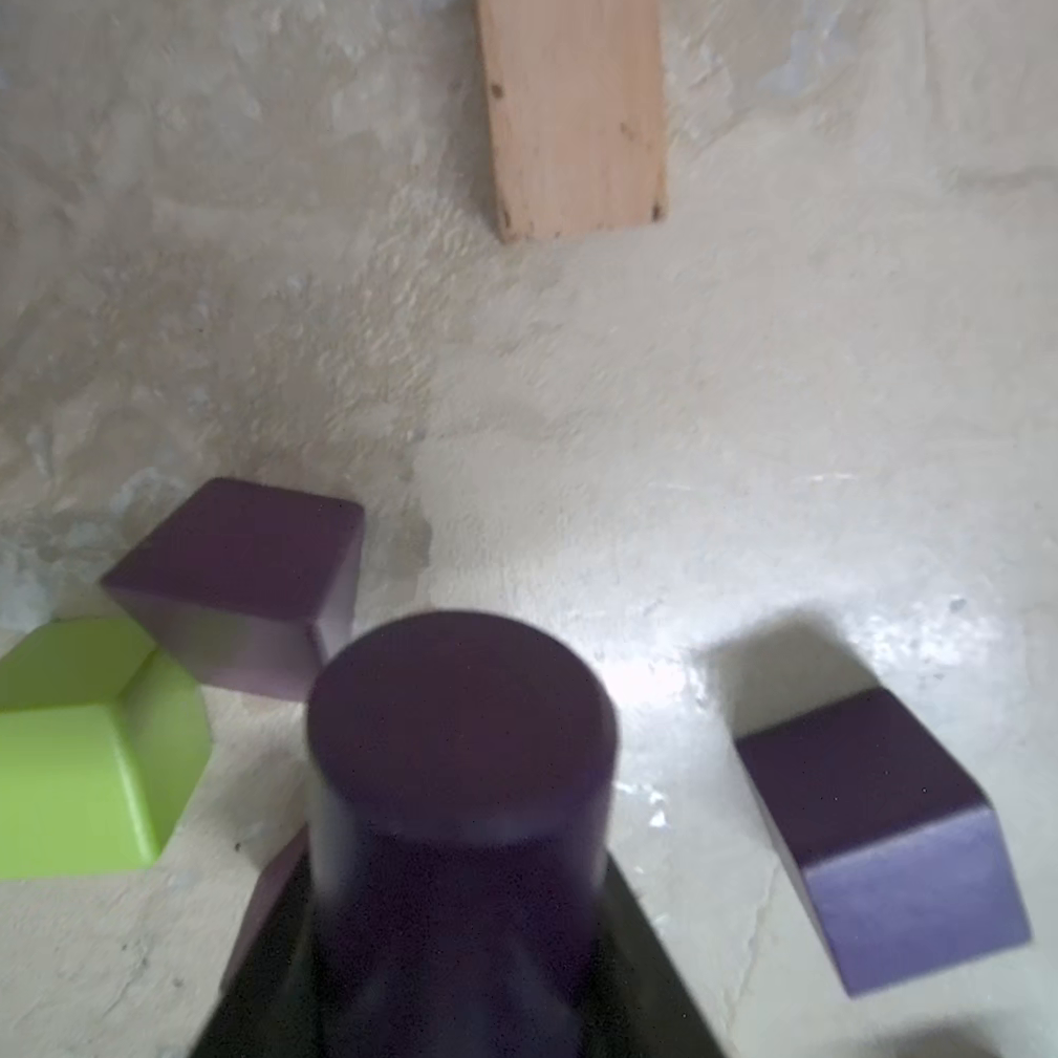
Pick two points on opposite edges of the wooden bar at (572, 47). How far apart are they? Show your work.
Real size: about 2.4 cm
Edge pixels: (480, 52), (662, 43)
Apparent size = sqrt((662 - 480)^2 + (52 - 43)^2) = 182 px
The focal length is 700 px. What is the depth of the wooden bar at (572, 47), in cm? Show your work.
Distance = focal length * real size / apparent size = 700 * 2.4 / 182 = 9.2 cm
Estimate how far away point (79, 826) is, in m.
0.12
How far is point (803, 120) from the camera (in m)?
0.11
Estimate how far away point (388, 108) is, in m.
0.11
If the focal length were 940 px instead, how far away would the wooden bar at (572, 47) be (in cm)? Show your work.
Distance = focal length * real size / apparent size = 940 * 2.4 / 182 = 12.4 cm
